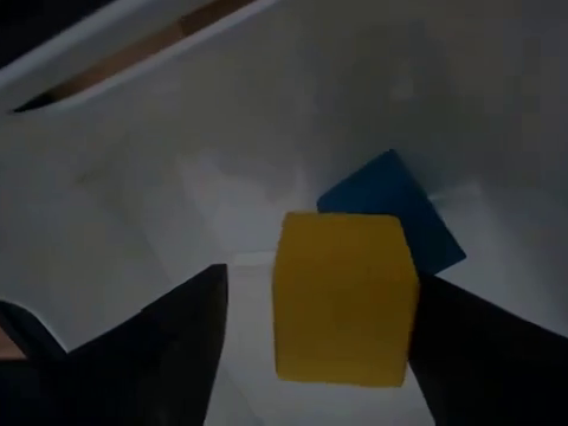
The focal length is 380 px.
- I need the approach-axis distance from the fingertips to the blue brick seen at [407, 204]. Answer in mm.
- Roughly 9 millimeters.
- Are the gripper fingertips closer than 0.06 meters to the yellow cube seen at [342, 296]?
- Yes.
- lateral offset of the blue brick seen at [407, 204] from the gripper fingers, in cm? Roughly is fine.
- 3 centimeters to the right.
